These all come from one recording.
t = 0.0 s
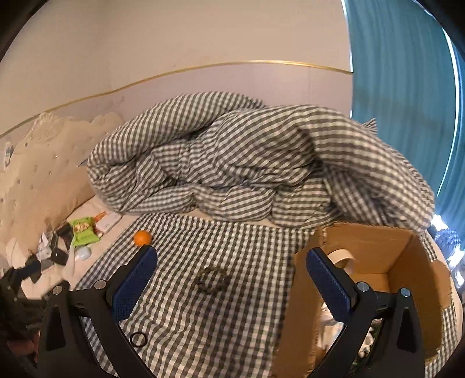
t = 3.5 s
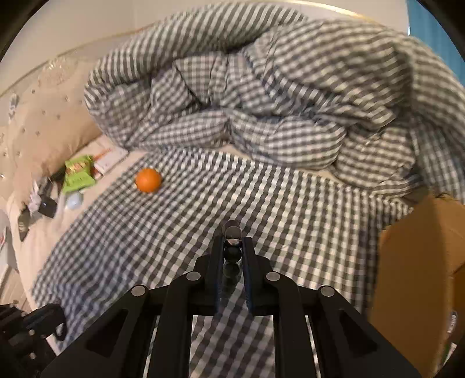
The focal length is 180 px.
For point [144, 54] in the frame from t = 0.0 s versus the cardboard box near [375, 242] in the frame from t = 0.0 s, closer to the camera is the cardboard box near [375, 242] in the frame from t = 0.0 s.
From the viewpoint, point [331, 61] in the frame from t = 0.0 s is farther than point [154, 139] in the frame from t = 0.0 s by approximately 35 centimetres.
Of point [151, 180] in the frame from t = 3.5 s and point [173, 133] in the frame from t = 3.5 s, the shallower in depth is point [151, 180] in the frame from t = 3.5 s.
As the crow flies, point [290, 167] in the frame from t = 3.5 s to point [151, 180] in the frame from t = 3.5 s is 28 centimetres.
